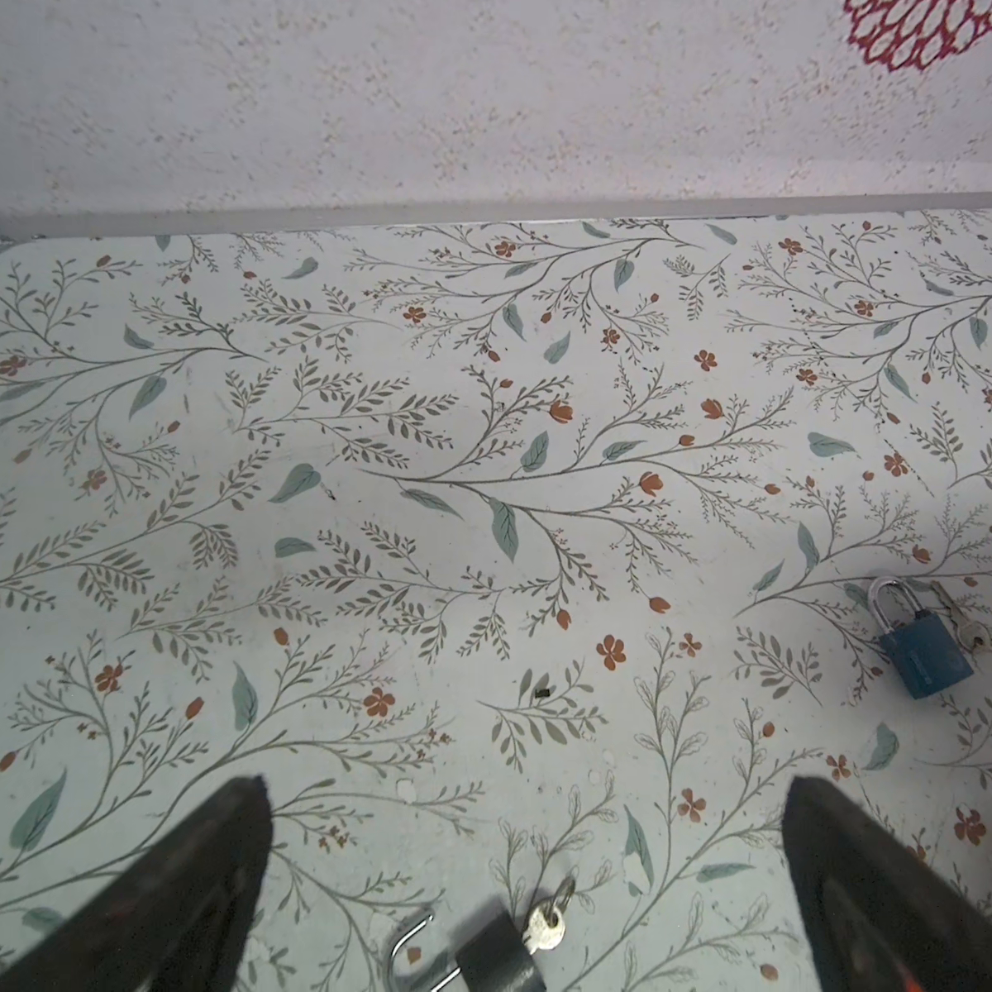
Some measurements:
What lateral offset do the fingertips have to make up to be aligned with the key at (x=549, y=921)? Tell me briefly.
0.5 in right, roughly.
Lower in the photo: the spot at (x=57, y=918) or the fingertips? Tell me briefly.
In the photo, the spot at (x=57, y=918) appears lower than the fingertips.
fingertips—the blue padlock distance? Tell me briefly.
12.2 in.
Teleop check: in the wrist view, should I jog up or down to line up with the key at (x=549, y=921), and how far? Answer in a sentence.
Go 7.6 in down.
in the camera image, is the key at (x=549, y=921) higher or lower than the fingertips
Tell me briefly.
The key at (x=549, y=921) is lower in the camera image.
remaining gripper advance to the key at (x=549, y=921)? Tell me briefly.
The key at (x=549, y=921): 3.3 in.
